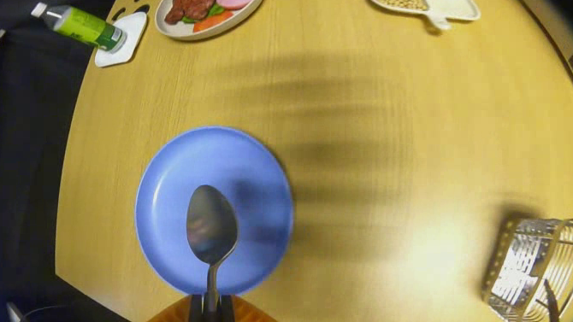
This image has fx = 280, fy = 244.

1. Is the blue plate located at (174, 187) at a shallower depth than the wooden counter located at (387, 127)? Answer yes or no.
No.
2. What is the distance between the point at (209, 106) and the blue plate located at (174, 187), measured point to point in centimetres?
12.9 centimetres.
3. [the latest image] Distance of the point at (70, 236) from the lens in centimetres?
40.2 centimetres.
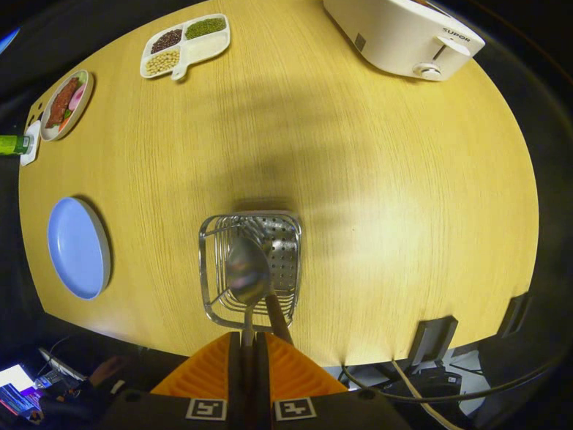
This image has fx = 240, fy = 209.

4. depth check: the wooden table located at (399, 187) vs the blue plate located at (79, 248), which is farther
The blue plate.
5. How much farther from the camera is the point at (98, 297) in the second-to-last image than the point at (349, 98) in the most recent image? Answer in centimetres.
11.5 centimetres.
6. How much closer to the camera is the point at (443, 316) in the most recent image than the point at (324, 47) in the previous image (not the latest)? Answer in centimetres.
8.1 centimetres.
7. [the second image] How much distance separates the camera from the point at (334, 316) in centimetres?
26.3 centimetres.
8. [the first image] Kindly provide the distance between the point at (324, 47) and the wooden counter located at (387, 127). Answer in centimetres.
13.5 centimetres.
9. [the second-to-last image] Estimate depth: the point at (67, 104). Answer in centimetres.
73.4 centimetres.
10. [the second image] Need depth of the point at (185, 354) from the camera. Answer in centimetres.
30.2 centimetres.
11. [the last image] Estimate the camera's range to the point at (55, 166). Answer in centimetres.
33.1 centimetres.
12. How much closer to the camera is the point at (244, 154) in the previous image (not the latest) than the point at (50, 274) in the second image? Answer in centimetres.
5.0 centimetres.
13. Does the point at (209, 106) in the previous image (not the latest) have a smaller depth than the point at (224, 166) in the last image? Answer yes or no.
No.
